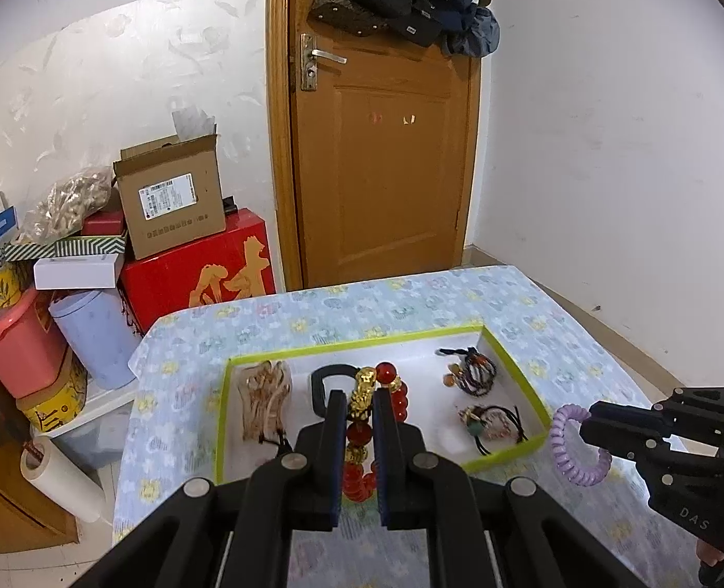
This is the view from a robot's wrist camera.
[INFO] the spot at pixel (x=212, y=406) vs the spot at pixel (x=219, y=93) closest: spot at pixel (x=212, y=406)
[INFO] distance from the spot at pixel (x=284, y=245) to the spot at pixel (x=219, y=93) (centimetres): 53.1
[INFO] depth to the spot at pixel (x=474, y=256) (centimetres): 157.7
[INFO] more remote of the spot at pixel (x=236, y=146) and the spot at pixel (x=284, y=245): spot at pixel (x=284, y=245)
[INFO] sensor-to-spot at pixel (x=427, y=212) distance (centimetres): 129.5
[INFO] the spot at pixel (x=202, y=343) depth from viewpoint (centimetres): 35.6
